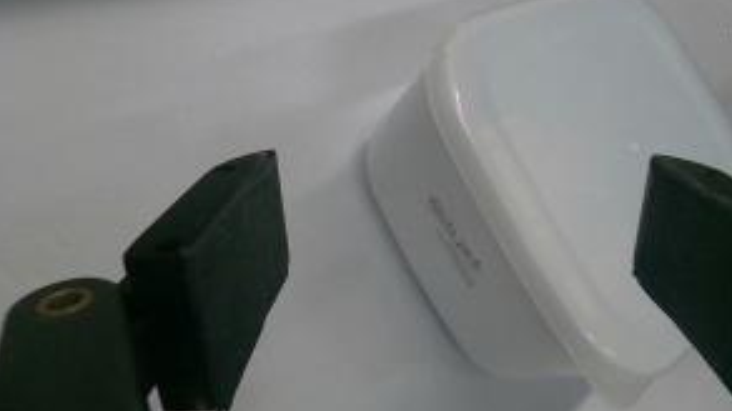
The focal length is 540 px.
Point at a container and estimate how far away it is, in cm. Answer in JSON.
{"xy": [560, 154], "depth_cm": 15.0}
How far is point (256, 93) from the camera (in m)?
0.182
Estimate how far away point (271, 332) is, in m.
0.157
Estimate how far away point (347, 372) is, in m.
0.164
